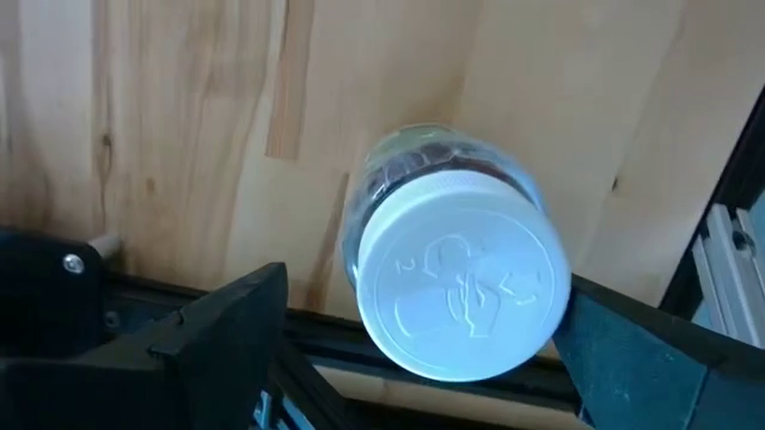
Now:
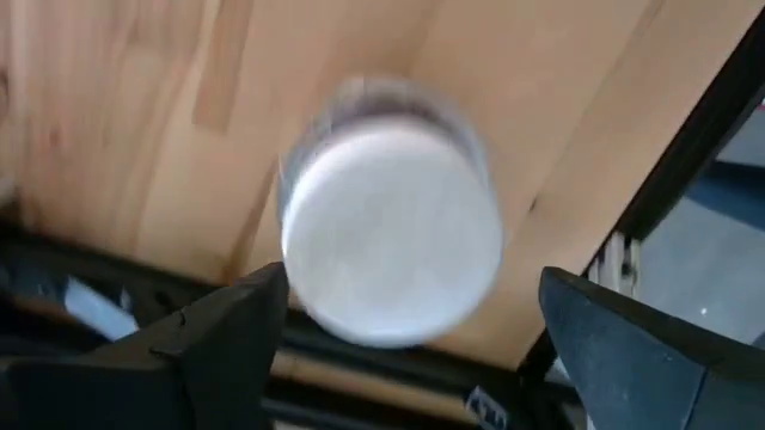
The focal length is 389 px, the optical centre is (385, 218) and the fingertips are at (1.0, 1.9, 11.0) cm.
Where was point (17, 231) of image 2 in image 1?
[122, 279]
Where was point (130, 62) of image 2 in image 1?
[209, 107]
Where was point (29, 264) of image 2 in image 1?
[136, 308]
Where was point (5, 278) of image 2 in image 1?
[117, 321]
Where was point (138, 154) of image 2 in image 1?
[220, 191]
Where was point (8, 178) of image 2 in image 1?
[113, 233]
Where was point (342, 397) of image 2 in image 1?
[438, 418]
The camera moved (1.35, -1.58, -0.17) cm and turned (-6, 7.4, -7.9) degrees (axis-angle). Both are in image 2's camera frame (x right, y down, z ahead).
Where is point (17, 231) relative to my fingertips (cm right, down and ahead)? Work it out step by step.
Match in image 1: (122, 279)
Lens distortion: small
Without the rotation = (122, 279) rotated by (6, -7.4, 7.9) degrees = (40, 198)
Shift in y = 198 − 231 = -33 px
Pixels from centre = 198 − 218 = -20 px
Depth = (focal length × move down − pixels from centre × move ahead) / shift = (389 × (-1.58) − (-20) × (-0.17)) / (-33) = (-614.62 − 3.4) / (-33) = -618.02 / (-33) = 18.7 cm
Right of the camera ≈ -18.0 cm
Down from the camera ≈ 0.6 cm
Offset = (right, down, depth) − fingertips = (-18.0, 0.6, 18.7) − (1.0, 1.9, 11.0) = (-19.0, -1.3, 7.7) cm
Would the fingertips close on that exact spot? no
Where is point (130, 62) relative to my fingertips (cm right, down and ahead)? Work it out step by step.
Match in image 1: (209, 107)
Lens distortion: small
Without the rotation = (209, 107) rotated by (6, -7.4, 7.9) degrees = (158, 22)
Shift in y = 22 − 62 = -40 px
Pixels from centre = 22 − 218 = -196 px
Depth = (focal length × move down − pixels from centre × move ahead) / shift = (389 × (-1.58) − (-196) × (-0.17)) / (-40) = (-614.62 − 33.32) / (-40) = -647.94 / (-40) = 16.2 cm
Right of the camera ≈ -10.8 cm
Down from the camera ≈ -6.6 cm
Offset = (right, down, depth) − fingertips = (-10.8, -6.6, 16.2) − (1.0, 1.9, 11.0) = (-11.8, -8.5, 5.2) cm
Would the fingertips close on that exact spot? no
